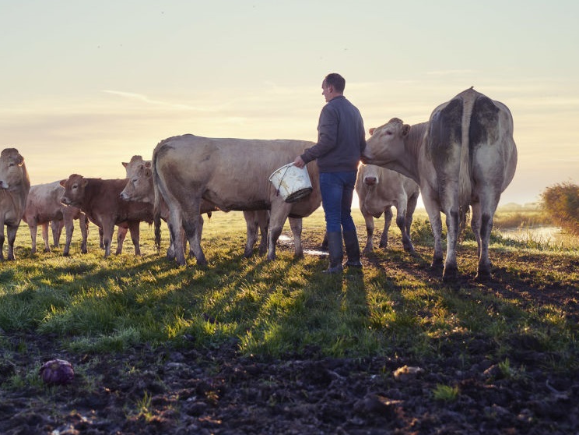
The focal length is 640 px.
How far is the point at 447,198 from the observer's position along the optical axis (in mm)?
8707

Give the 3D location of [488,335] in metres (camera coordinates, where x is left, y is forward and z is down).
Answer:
(-1.56, 5.42, 0.94)

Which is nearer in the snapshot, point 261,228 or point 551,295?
point 551,295

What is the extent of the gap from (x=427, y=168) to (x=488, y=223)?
130cm

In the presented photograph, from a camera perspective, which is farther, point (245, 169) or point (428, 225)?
point (428, 225)

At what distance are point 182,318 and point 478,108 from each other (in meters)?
4.88

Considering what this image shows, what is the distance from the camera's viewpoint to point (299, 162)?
9189 millimetres

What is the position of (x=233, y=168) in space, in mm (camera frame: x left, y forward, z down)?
(1016, 11535, -880)

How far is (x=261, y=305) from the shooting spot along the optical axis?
6715 mm

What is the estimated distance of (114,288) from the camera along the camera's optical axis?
7682 millimetres

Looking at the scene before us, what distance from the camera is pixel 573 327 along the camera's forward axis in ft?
18.6

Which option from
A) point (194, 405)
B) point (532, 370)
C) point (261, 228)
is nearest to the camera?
point (194, 405)

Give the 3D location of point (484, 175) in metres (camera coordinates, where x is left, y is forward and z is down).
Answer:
(-2.45, 8.71, -0.54)

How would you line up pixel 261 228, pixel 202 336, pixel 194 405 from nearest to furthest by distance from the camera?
pixel 194 405, pixel 202 336, pixel 261 228

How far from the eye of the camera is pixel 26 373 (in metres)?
4.51

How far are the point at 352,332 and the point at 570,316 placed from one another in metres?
2.13

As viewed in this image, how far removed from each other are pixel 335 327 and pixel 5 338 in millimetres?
2959

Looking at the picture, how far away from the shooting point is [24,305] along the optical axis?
6676 mm

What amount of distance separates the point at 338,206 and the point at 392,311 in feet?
11.0

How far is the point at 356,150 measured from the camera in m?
9.41

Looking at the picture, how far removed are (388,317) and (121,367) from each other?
96.4 inches

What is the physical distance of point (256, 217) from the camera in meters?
14.1
